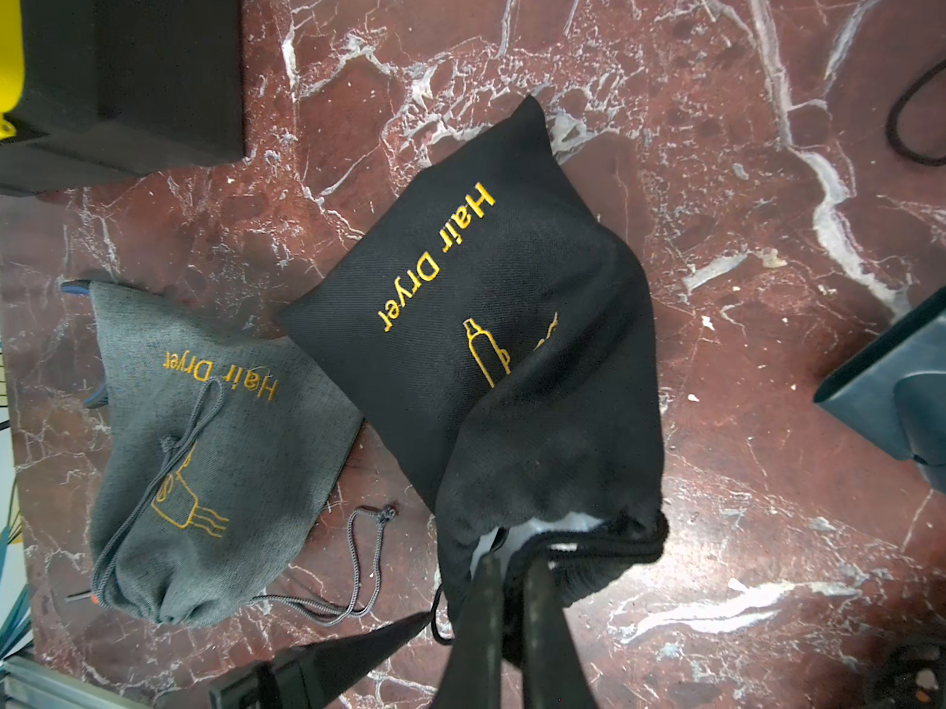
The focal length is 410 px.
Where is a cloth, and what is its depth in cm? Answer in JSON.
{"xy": [233, 422], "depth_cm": 26.0}
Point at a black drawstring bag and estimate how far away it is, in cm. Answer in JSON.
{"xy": [474, 324], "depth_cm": 21.2}
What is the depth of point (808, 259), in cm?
20.8
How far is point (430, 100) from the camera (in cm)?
27.3
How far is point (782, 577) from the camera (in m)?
0.22
